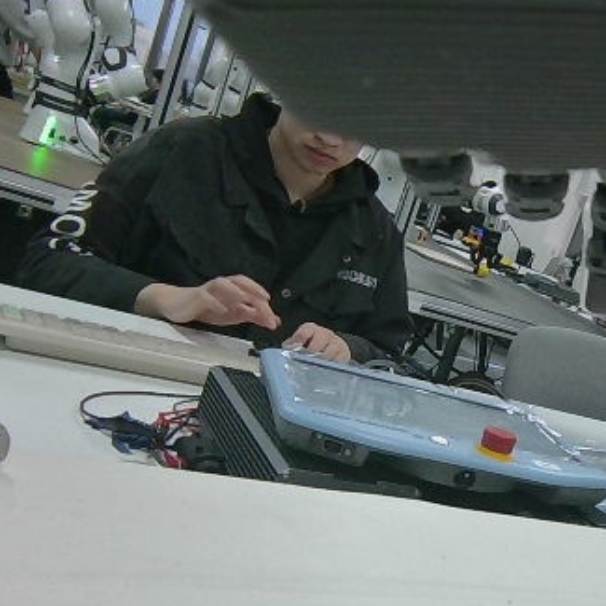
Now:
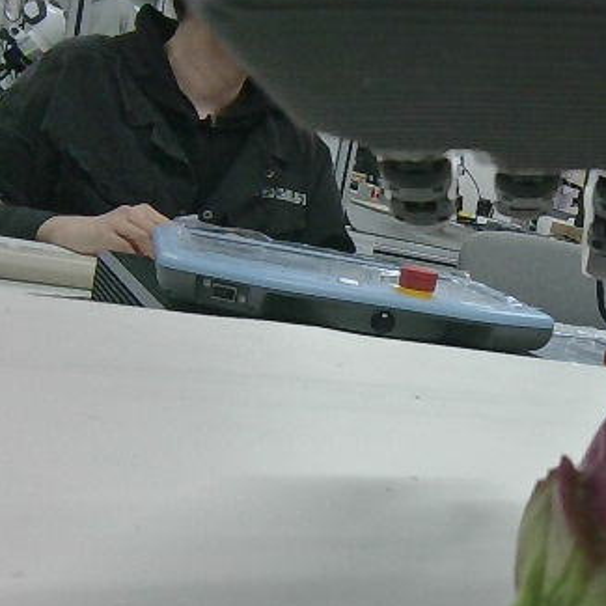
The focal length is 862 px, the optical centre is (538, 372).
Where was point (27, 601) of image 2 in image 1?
out of view
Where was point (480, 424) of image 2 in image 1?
out of view
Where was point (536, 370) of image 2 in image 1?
[597, 549]
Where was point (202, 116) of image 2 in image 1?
[293, 201]
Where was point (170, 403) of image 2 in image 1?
out of view
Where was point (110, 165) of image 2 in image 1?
[204, 240]
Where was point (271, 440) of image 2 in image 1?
out of view
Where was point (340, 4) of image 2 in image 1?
on the gripper
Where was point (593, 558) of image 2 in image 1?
out of view
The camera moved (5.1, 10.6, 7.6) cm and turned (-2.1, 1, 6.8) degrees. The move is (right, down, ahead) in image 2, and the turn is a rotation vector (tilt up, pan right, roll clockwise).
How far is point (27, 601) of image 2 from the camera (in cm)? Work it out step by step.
Match in image 1: out of view, so can't triangulate
Depth ≈ 18.8 cm
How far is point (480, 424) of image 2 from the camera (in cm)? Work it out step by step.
Match in image 1: out of view, so can't triangulate
Depth ≈ 42.0 cm
